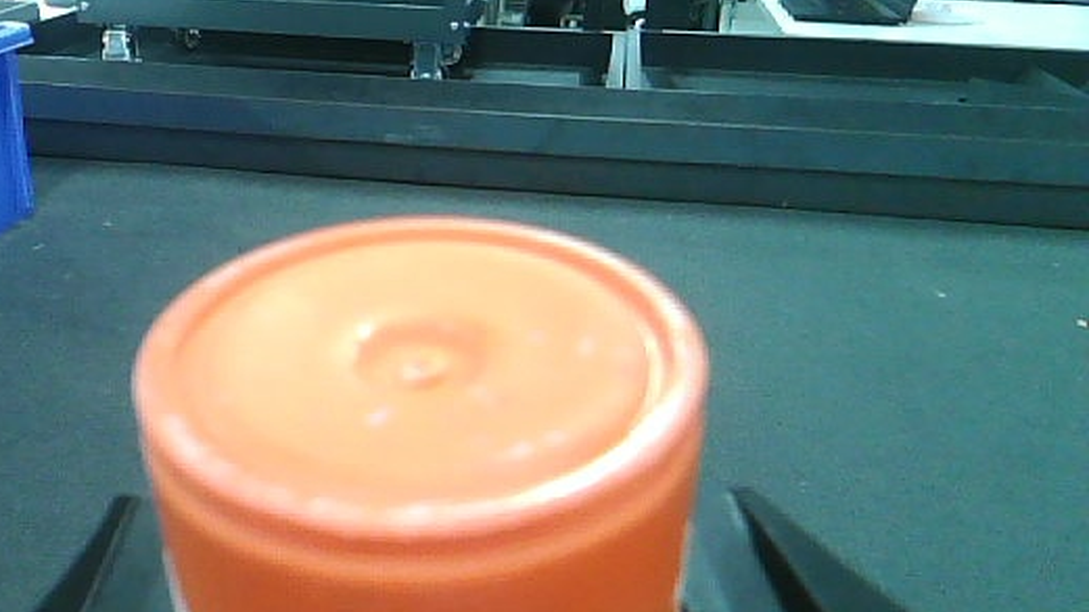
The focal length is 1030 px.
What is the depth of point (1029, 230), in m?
0.948
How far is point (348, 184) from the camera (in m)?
1.049
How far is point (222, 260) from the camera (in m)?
0.868
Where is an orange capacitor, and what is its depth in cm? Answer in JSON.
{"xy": [421, 481], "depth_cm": 7.2}
